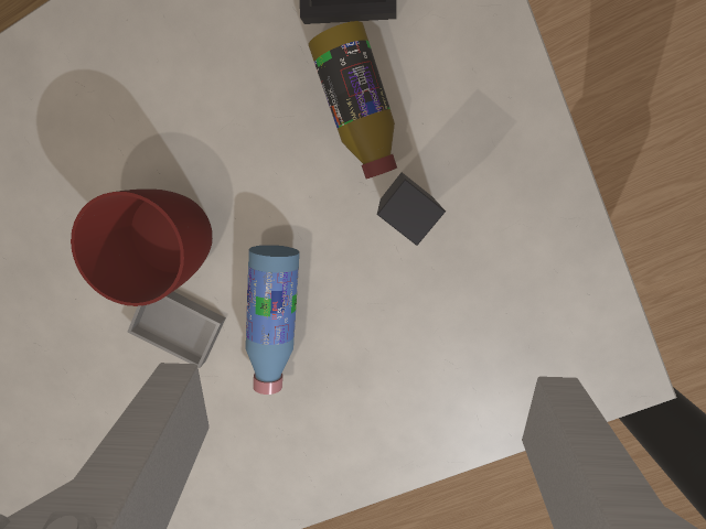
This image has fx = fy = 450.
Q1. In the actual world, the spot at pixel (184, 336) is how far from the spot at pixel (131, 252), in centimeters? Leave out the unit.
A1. 10.4

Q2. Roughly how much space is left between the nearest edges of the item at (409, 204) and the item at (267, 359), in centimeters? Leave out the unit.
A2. 9.1

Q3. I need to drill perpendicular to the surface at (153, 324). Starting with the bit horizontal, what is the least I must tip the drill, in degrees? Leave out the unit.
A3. 90

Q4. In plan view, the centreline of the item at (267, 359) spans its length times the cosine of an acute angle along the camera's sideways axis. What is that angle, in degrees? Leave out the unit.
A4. 85

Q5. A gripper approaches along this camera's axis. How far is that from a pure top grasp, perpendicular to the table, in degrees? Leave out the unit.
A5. 15

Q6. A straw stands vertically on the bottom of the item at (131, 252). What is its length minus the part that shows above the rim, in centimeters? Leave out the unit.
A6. 7.6

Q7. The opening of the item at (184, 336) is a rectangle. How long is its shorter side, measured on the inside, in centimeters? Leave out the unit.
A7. 5.1

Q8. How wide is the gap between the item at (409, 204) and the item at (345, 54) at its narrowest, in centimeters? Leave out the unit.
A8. 0.6

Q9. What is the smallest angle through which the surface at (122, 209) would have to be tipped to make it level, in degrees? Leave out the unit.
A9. 82

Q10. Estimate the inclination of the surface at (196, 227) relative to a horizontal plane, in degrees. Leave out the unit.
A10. 86

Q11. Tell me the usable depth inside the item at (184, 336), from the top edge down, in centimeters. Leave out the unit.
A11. 1.4

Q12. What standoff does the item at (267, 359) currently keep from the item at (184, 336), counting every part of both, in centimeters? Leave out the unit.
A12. 3.1

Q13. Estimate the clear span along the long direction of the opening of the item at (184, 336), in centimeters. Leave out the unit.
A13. 7.8

